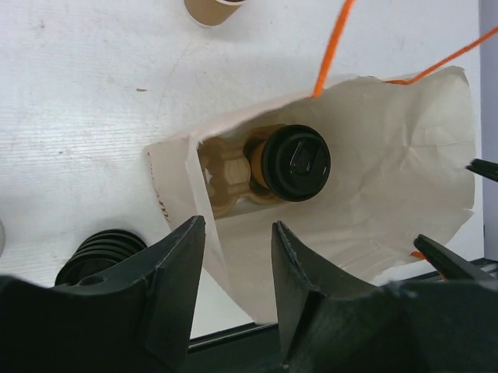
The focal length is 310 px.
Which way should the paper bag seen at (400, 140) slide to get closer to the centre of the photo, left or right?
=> Left.
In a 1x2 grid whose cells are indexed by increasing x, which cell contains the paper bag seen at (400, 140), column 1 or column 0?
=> Column 1.
